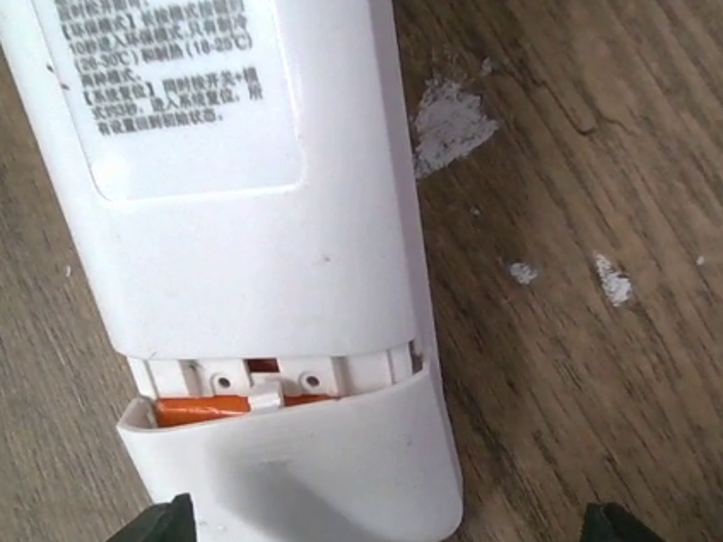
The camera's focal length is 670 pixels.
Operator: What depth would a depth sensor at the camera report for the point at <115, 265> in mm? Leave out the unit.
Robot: 102
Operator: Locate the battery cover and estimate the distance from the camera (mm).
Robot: <306, 477>, 108 millimeters
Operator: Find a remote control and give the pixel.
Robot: <221, 151>
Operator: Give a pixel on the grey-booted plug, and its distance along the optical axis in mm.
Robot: Not in this picture.
